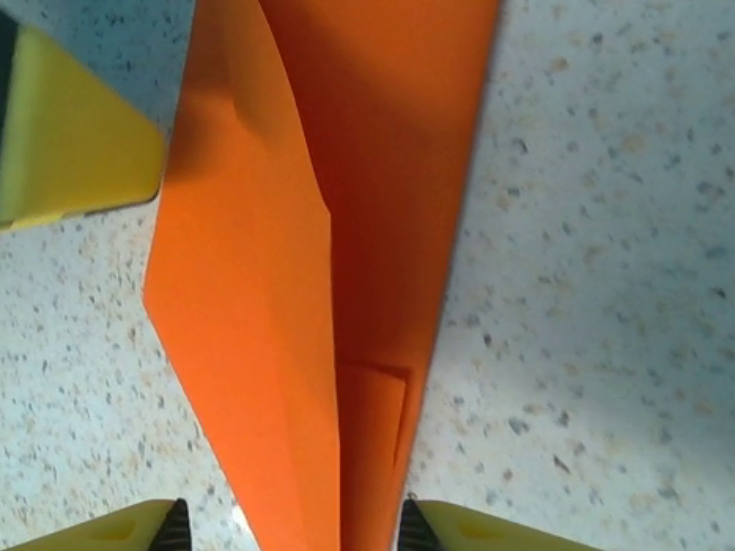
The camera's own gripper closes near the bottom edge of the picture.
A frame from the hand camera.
How should the jaws travel relative to themselves to get to the orange paper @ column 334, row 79 (m)?
Answer: Travel 0.011 meters to the right, 0.053 meters up and 0.107 meters forward.
